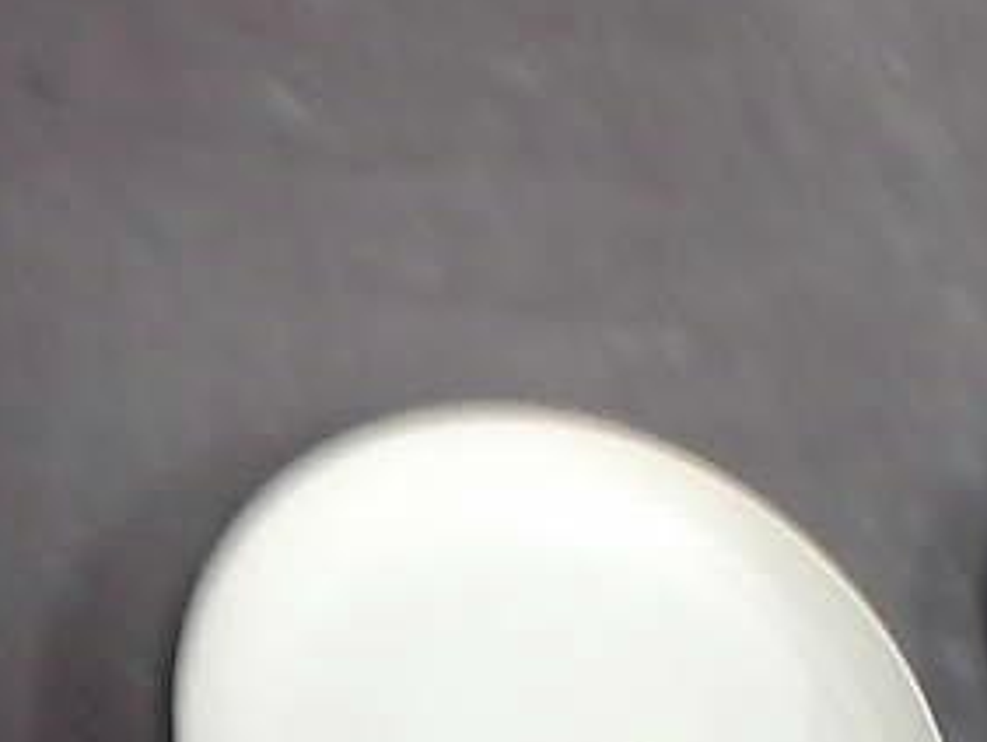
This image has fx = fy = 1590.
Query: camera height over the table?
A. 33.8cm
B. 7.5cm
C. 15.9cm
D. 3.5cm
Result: A. 33.8cm
